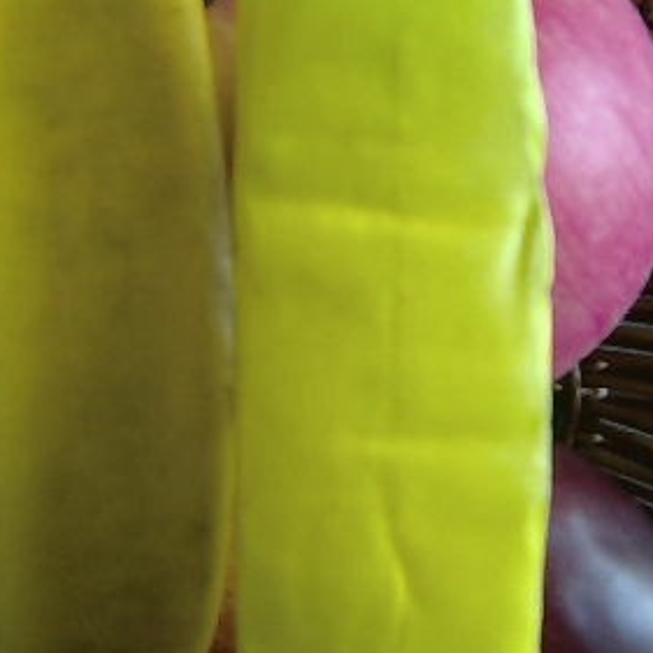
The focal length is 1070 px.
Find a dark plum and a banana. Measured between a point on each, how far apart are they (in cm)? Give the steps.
Dark plum: at (614, 637), depth ~ 17.6 cm
Banana: at (393, 312), depth ~ 9.9 cm
Gap in the image plane ~ 7.5 cm
Depth gap = 17.6 - 9.9 = 7.7 cm
Total distance = sqrt(gap in the image plane**2 + depth gap**2) = sqrt(7.5**2 + 7.7**2) = 10.7 cm
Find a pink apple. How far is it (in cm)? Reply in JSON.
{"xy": [596, 156], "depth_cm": 14.6}
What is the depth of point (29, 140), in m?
0.132
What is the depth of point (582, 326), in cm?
15.7
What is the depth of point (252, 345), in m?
0.106
